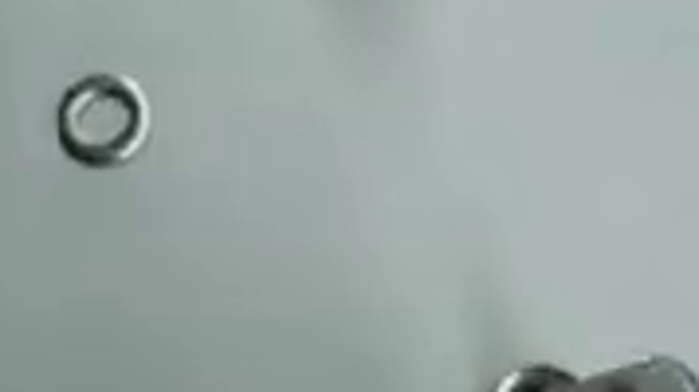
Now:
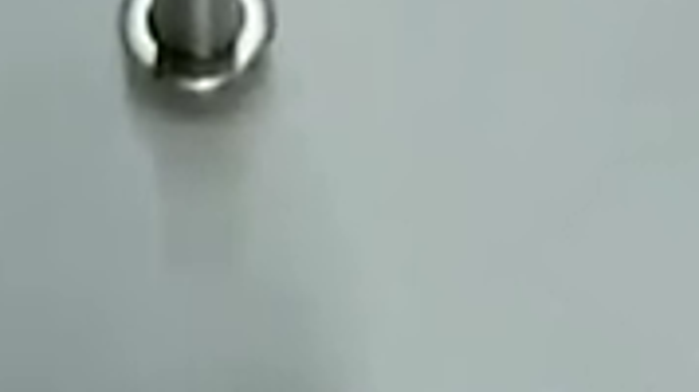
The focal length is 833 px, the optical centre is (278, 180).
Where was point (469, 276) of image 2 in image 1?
[660, 115]
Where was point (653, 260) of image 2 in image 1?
out of view
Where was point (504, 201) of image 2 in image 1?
[681, 40]
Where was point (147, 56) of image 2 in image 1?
out of view
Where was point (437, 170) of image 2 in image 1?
[612, 9]
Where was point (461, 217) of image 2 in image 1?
[642, 56]
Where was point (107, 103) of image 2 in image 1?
out of view
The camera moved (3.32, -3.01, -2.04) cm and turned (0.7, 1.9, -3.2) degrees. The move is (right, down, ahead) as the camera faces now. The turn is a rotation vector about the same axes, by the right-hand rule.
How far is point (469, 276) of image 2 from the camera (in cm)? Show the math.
Match in image 1: (660, 115)
Lens distortion: too large to triangulate
Depth ~ 19.0 cm
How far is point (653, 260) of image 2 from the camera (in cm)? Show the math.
Match in image 1: out of view, so can't triangulate
Depth ~ 19.4 cm
